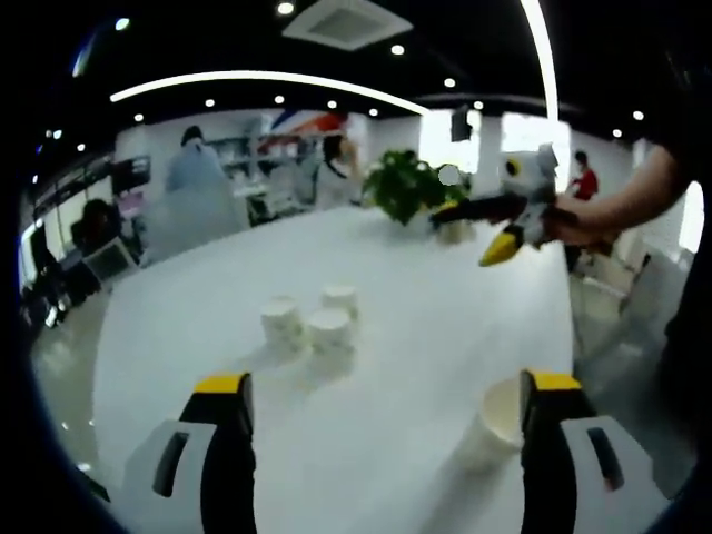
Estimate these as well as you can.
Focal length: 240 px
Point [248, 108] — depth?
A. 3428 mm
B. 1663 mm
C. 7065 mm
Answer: A. 3428 mm
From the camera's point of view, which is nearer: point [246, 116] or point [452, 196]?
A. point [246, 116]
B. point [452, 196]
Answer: B. point [452, 196]
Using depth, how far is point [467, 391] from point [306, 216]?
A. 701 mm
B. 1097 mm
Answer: B. 1097 mm
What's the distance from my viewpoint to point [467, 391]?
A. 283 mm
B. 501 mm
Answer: A. 283 mm
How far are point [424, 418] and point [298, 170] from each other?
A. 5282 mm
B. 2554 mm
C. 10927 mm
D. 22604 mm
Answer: B. 2554 mm
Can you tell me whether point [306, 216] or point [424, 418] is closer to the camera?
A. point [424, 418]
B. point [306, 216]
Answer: A. point [424, 418]
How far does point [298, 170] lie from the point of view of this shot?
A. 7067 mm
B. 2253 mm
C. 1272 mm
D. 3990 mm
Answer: B. 2253 mm
